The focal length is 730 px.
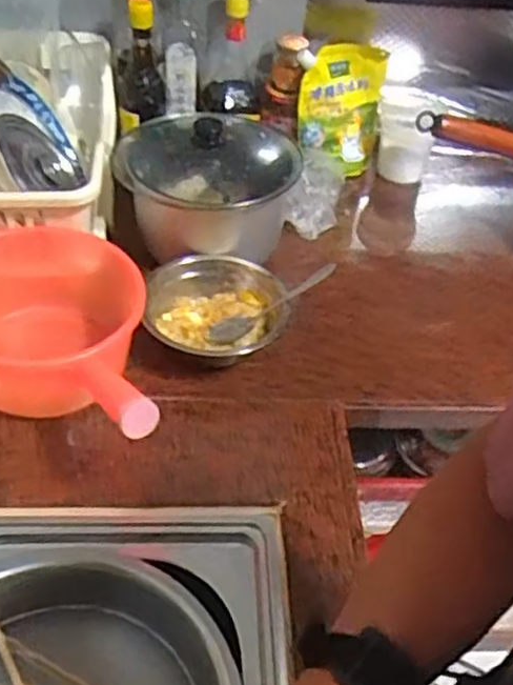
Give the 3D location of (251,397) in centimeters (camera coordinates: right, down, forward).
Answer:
(-0.5, 6.2, 82.7)

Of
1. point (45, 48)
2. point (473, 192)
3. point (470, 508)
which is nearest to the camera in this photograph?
point (470, 508)

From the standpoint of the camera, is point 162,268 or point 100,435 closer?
point 100,435

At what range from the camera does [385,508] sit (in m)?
1.137

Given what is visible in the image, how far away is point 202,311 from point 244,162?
0.247 metres

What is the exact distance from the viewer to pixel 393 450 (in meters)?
1.122

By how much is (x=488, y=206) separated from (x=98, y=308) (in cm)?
74.5

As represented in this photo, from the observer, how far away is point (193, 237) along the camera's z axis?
910mm

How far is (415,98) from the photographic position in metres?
1.157

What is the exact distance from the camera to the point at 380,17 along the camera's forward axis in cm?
117.4

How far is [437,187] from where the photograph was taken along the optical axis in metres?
1.244

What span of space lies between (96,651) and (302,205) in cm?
61.3

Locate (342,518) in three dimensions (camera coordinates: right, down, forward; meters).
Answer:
(0.085, 0.173, 0.722)

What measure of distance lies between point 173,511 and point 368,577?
0.333m

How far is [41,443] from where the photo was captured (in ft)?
2.495

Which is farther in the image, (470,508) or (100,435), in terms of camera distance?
(100,435)

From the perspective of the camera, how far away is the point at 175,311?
34.78 inches

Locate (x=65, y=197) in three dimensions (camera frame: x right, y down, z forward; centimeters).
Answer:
(-20.8, -15.8, 80.1)

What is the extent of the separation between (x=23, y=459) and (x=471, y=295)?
60.9 cm

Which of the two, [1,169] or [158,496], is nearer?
[158,496]

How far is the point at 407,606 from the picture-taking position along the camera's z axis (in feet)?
1.352

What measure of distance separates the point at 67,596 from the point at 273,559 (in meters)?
0.206

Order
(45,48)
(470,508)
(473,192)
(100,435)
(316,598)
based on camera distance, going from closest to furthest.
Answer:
1. (470,508)
2. (316,598)
3. (100,435)
4. (45,48)
5. (473,192)
